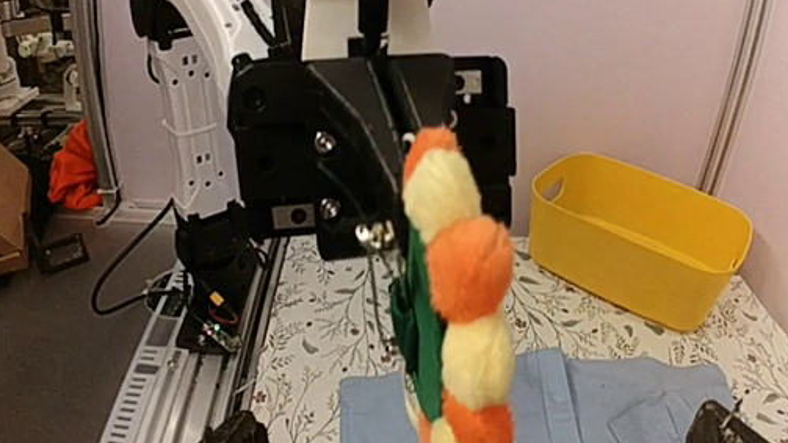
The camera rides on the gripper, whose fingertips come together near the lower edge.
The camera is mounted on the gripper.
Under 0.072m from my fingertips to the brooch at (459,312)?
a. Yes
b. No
a.
